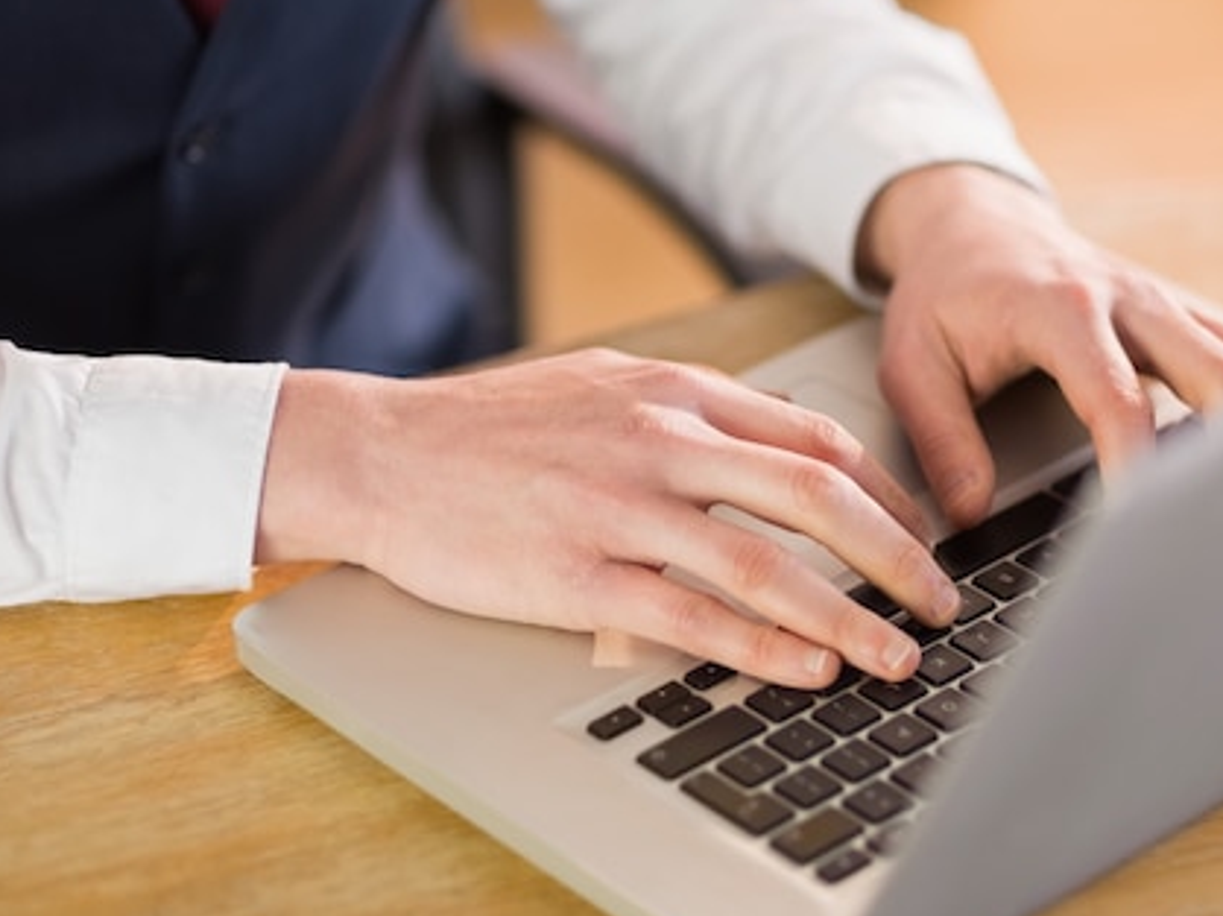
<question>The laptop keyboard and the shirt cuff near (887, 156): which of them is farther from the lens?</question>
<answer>The shirt cuff.</answer>
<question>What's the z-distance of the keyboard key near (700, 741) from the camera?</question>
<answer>950 mm.</answer>
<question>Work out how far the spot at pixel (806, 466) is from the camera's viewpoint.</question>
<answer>1008 mm.</answer>
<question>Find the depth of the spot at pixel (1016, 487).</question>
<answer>1083 mm.</answer>
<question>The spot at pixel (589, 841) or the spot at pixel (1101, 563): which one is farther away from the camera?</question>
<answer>The spot at pixel (589, 841).</answer>
